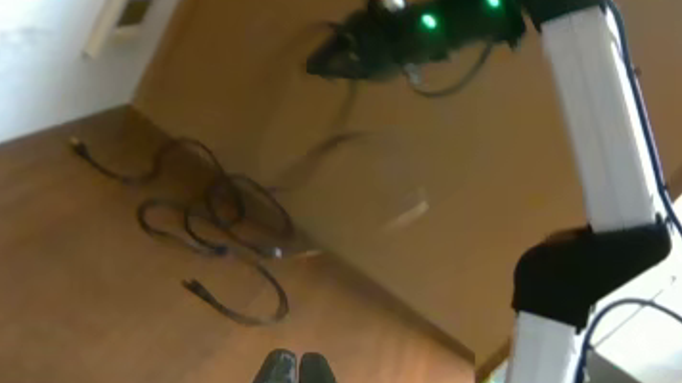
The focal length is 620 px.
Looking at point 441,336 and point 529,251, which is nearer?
point 529,251

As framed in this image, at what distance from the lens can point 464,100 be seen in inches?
40.75

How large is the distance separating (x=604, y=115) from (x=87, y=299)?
0.59 m

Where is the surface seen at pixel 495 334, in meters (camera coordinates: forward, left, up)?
(1.147, -0.276, -0.256)

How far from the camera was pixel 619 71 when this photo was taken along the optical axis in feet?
1.66

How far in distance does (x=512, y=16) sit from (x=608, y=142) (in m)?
0.14

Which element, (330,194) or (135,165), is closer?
(135,165)

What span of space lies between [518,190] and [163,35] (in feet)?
2.27

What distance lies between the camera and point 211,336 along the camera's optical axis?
802 mm

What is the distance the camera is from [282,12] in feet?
3.52

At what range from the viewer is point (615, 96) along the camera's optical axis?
508mm

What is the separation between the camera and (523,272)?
54.1 centimetres

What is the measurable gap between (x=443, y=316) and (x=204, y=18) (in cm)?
70.3

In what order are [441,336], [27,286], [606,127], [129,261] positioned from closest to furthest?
[606,127], [27,286], [129,261], [441,336]

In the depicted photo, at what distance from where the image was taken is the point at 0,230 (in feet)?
2.41

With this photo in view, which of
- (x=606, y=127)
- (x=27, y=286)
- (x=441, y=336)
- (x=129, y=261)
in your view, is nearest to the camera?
(x=606, y=127)

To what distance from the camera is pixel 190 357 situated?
2.465ft

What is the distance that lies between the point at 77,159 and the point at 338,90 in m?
0.45

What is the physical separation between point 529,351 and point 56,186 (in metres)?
0.66

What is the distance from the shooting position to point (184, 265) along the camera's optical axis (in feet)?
2.91

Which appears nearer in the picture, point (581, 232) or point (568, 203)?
point (581, 232)

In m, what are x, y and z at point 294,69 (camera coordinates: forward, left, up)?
(1.101, 0.085, 0.218)

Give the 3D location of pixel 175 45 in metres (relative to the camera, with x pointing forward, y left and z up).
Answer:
(1.145, 0.313, 0.276)
